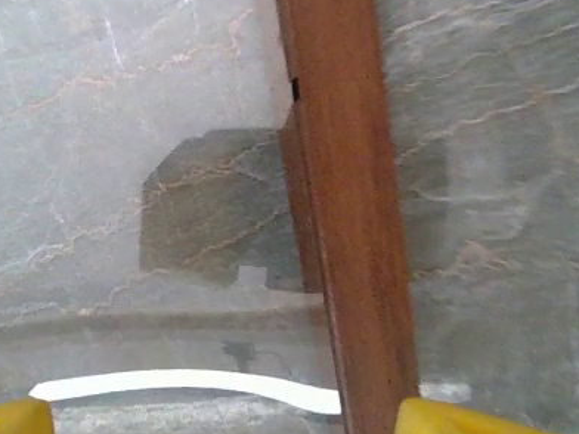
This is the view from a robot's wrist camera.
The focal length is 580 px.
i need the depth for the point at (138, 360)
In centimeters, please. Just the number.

13.9

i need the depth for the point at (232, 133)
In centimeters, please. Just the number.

12.2

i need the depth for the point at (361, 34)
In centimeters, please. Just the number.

11.0

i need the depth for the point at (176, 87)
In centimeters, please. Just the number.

11.9

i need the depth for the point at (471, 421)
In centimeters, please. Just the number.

8.5

